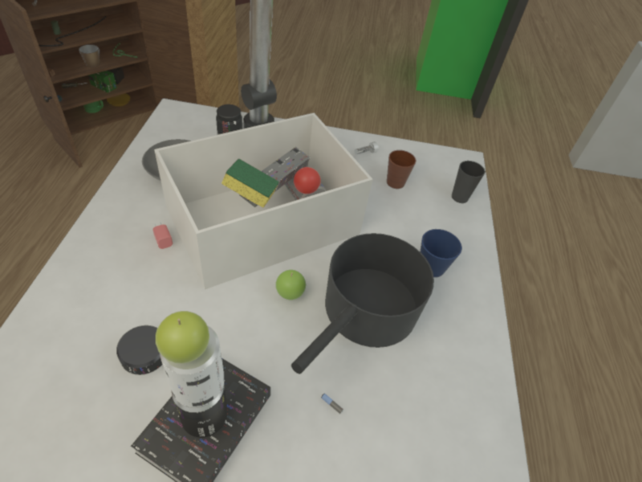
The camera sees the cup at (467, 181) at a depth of 1.149 m.
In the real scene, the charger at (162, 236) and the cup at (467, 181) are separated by 0.728 m, point to point.
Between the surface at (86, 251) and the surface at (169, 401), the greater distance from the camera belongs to the surface at (86, 251).
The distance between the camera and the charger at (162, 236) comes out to 0.994 m.
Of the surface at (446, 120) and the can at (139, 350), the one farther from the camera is the surface at (446, 120).
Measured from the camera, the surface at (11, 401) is 0.774 m away.
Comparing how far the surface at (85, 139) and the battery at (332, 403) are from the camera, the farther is the surface at (85, 139).
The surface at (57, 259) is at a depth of 0.973 m.
